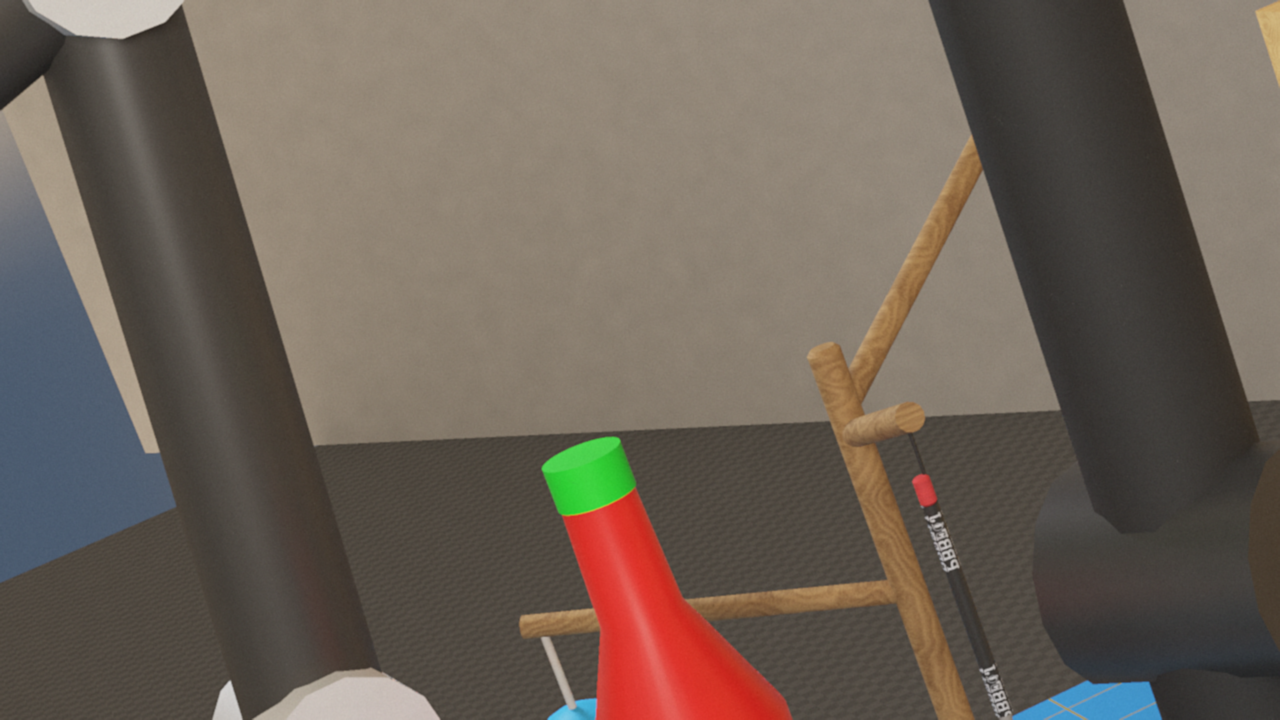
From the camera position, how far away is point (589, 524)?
114.7cm

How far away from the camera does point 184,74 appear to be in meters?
1.22

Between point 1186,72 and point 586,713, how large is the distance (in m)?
2.75

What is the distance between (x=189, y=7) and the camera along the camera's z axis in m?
5.59

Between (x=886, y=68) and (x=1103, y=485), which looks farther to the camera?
(x=886, y=68)

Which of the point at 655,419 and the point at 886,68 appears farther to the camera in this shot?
the point at 655,419

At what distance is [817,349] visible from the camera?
136.0 cm

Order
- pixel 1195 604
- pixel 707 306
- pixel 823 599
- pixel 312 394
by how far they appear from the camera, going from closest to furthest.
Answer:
1. pixel 1195 604
2. pixel 823 599
3. pixel 707 306
4. pixel 312 394

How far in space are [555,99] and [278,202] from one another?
2.815 ft

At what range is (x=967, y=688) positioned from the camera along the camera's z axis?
11.766ft

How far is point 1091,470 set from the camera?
116.8 centimetres

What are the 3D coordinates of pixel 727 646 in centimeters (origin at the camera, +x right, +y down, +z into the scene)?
(3.2, 10.5, 117.0)

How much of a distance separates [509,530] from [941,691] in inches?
138.18

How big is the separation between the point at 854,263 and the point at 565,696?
127.17 inches

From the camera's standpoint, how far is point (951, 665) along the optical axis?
1.39 m

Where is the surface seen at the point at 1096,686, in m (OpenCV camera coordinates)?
(0.227, 0.162, 1.593)

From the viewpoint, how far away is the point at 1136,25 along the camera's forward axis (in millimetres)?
4067

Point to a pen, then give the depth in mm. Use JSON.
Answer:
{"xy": [963, 597], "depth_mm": 1298}
